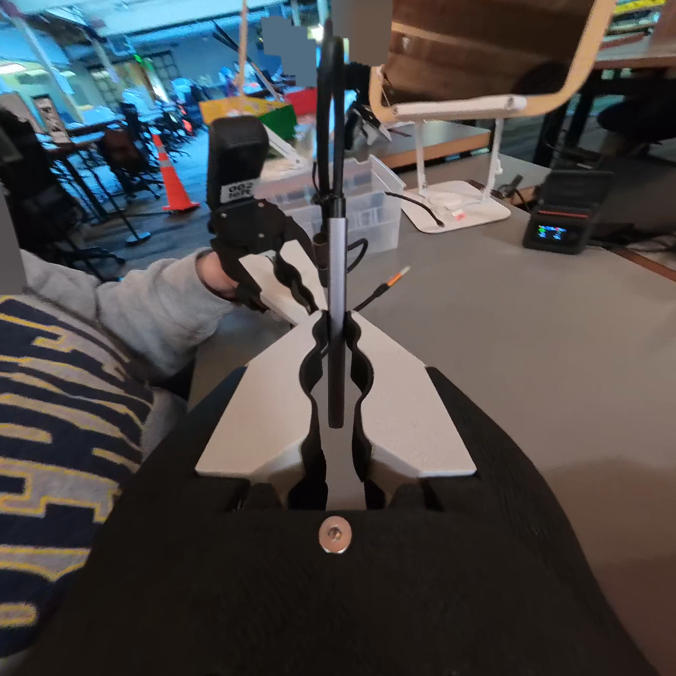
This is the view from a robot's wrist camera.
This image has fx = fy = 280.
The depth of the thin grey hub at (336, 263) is 4.8 inches.
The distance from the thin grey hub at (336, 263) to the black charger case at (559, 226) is 16.4 inches.
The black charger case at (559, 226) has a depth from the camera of 15.1 inches.
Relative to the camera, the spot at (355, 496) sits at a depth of 8.8 inches.
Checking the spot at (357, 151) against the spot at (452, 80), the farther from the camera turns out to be the spot at (357, 151).
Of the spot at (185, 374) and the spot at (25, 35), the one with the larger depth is the spot at (25, 35).
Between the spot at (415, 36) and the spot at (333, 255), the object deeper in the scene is the spot at (415, 36).
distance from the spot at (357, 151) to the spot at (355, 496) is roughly 35.0 inches
